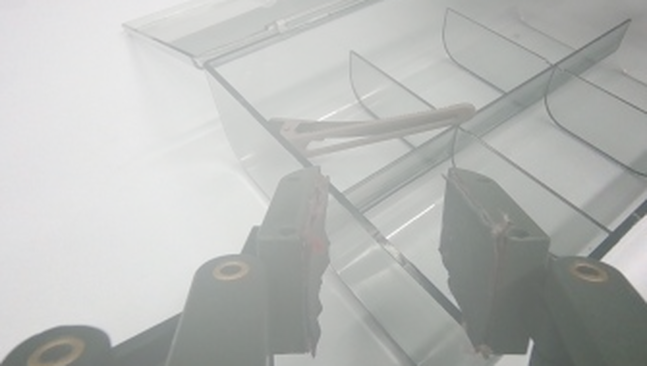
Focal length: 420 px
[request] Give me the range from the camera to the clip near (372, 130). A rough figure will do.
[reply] Close to 15 cm.
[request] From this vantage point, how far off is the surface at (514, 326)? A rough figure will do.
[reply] Looks like 7 cm.
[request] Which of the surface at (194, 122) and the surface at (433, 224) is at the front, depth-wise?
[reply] Should be the surface at (433, 224).
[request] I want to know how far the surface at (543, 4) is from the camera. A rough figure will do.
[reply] Depth: 22 cm.
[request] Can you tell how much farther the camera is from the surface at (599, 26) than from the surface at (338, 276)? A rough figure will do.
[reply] Just about 7 cm.
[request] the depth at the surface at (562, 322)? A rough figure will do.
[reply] It's roughly 6 cm from the lens.
